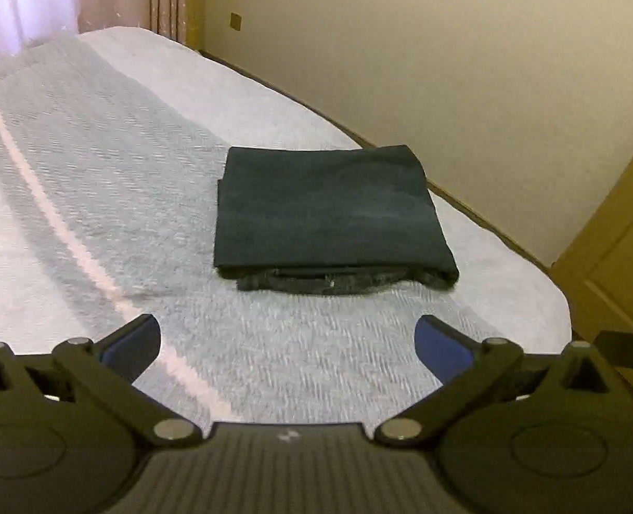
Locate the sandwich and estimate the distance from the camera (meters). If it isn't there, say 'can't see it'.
can't see it
I want to know how far the bed at (101, 186) is from the camera. Report lengths in meters. If it isn't there, say 'can't see it'.
Approx. 0.551 m.
